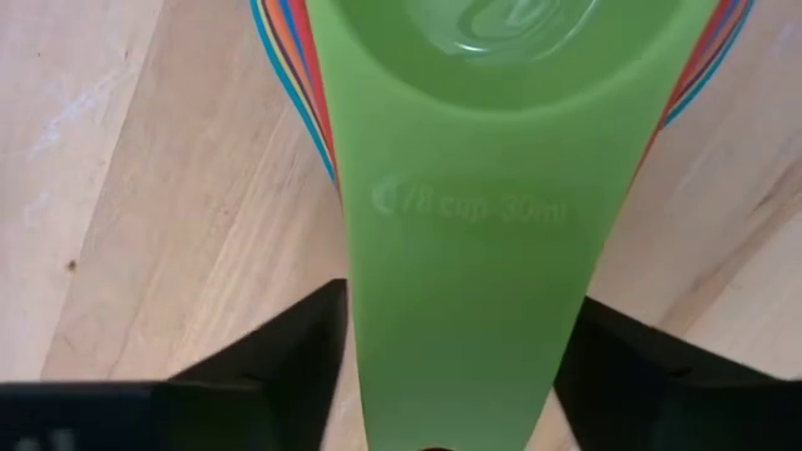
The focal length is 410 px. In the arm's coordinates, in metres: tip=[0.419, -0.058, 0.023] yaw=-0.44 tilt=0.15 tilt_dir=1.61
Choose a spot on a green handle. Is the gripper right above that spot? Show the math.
Green handle: at (464, 288)
Going straight down, the gripper lands at: (441, 299)
Error right in the picture ≈ 0.003 m
Error up in the picture ≈ 0.018 m
Picture right, in the arm's axes = (cos(yaw), sin(yaw)) = (cos(-0.44), sin(-0.44)) = (0.905, -0.426)
Picture up, in the arm's axes = (-sin(yaw), cos(yaw)) = (0.426, 0.905)
Move = error right × picture right + error up × picture up = 0.003 × (0.905, -0.426) + 0.018 × (0.426, 0.905) = (0.010, 0.015) m
Goal = tip + move = (0.419, -0.058) + (0.010, 0.015) = (0.429, -0.043) m
Length of the move = √(0.010² + 0.015²) = 0.018 m
Lined up (within 0.02 m)? 0.018 < 0.02, so yes
